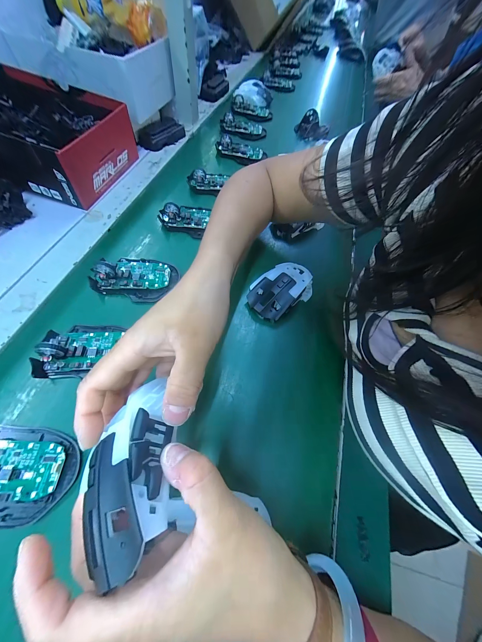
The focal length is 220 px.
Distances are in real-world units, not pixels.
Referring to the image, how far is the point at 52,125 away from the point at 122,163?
0.382 ft

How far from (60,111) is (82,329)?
43.5 centimetres

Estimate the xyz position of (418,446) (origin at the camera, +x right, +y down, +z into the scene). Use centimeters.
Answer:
(12.3, 8.7, 15.4)

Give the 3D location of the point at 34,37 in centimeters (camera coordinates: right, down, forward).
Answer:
(-37.8, -51.9, 40.5)

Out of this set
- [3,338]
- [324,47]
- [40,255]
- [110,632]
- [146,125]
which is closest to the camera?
[110,632]

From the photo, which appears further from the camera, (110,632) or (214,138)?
(214,138)

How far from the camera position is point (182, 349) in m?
0.141

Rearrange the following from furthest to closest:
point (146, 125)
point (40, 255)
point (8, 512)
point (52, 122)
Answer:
point (146, 125) > point (52, 122) > point (40, 255) > point (8, 512)

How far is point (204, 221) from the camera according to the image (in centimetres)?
37.9

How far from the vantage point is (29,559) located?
107mm

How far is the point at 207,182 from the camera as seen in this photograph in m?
0.421

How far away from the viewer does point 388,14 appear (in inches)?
29.44

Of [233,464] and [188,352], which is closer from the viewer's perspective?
[188,352]

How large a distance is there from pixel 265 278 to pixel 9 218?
40.8 cm

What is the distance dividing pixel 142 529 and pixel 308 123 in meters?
0.779

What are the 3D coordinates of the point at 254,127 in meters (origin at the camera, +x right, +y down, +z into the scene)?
(0.033, -0.482, 0.552)

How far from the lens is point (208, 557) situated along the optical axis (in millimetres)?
110

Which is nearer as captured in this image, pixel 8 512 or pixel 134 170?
pixel 8 512

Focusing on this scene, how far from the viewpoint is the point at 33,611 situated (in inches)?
3.78

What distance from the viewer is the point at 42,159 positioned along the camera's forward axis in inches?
12.72

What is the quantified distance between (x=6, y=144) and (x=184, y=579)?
1.750 ft

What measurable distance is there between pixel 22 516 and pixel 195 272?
262 millimetres

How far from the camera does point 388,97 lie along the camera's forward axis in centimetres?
62.0
